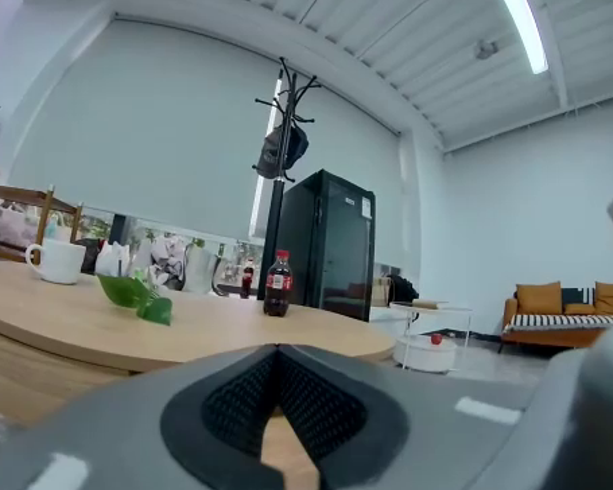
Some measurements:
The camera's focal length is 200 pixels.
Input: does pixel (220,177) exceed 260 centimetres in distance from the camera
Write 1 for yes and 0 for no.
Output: 0
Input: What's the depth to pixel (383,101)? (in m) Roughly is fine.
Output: approx. 2.15 metres
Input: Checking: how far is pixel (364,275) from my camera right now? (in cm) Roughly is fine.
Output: approx. 101 centimetres
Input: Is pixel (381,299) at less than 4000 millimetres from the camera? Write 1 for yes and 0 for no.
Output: 1
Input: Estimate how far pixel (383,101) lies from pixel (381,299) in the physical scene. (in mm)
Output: approx. 2276 millimetres
